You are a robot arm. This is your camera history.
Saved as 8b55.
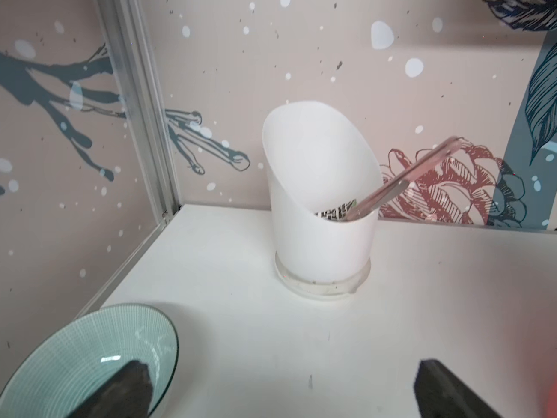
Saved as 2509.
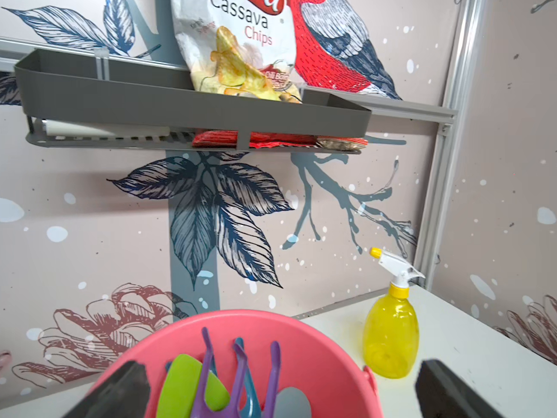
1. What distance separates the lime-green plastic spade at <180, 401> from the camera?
The range from the camera to the lime-green plastic spade at <180, 401> is 24.9 cm.
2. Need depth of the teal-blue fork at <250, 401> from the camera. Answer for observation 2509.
The scene depth at the teal-blue fork at <250, 401> is 25.5 cm.
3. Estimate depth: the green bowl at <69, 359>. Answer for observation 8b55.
From the lens, the green bowl at <69, 359> is about 23.3 cm away.
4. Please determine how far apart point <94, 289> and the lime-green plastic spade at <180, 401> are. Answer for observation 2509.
Taking depth into account, point <94, 289> and the lime-green plastic spade at <180, 401> are 29.6 cm apart.
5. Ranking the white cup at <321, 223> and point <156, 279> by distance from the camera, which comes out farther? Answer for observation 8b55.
Measured from the camera, the farther of the white cup at <321, 223> and point <156, 279> is point <156, 279>.
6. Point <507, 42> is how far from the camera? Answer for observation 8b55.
Point <507, 42> appears at a camera distance of 36.5 cm.
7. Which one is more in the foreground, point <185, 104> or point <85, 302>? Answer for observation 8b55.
Of point <185, 104> and point <85, 302>, nearest the camera position is point <85, 302>.
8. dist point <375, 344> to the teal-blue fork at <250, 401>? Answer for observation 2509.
Between point <375, 344> and the teal-blue fork at <250, 401>, the distance is 28.5 cm.
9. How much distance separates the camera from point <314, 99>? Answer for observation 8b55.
Point <314, 99> is at a depth of 43.4 cm.
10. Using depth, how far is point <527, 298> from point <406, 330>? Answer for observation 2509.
Between point <527, 298> and point <406, 330>, the distance is 37.5 cm.
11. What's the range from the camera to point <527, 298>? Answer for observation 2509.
The z-distance from the camera to point <527, 298> is 61.3 cm.
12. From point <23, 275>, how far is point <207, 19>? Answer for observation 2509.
The estimated distance from point <207, 19> to point <23, 275> is 40.9 cm.
